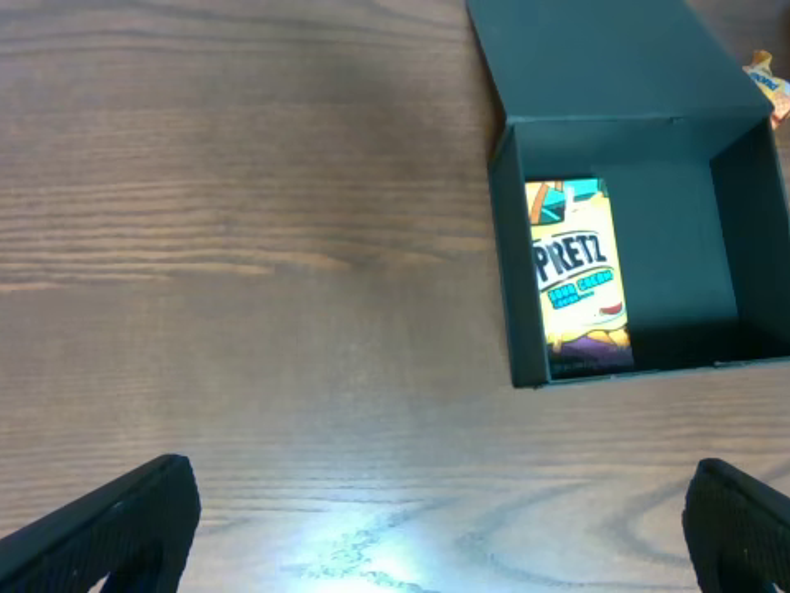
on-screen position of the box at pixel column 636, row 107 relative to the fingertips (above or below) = above
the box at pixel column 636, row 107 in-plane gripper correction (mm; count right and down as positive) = +143, -26
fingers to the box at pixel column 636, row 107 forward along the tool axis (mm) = 333
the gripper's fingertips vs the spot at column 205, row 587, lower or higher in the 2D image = higher
